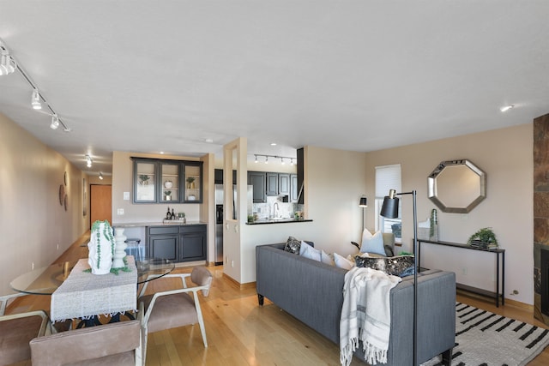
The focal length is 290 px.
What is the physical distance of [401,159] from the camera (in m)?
5.48

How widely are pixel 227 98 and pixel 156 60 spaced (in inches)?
33.3

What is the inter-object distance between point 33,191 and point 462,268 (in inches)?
266

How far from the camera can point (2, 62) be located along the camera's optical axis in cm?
184

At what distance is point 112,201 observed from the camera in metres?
5.95

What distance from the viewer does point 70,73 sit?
223cm

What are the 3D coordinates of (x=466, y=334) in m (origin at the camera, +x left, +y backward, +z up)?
(-2.01, -3.05, -1.59)

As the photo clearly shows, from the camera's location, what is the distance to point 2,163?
3.44 m

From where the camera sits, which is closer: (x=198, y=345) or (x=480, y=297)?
(x=198, y=345)

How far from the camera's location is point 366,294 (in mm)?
2225

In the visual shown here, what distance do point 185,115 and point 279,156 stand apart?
3.57 metres

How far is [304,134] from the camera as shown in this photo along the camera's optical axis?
4410 mm

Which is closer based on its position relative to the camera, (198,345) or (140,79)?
(140,79)

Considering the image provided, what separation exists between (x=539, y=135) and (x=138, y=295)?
4.86 meters

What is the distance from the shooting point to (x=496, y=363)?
8.32 ft

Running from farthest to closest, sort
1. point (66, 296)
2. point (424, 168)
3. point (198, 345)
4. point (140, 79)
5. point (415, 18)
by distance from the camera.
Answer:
point (424, 168), point (198, 345), point (140, 79), point (66, 296), point (415, 18)

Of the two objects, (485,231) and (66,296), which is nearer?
(66,296)

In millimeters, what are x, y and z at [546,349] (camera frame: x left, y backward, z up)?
(-2618, -2801, -1599)

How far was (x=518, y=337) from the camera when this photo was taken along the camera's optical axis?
3.01 metres

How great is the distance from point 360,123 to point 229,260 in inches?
120

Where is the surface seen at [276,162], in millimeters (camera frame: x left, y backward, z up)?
(-59, -7988, 564)

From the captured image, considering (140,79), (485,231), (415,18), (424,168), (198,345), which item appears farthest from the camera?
(424,168)

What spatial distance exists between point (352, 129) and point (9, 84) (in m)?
3.71
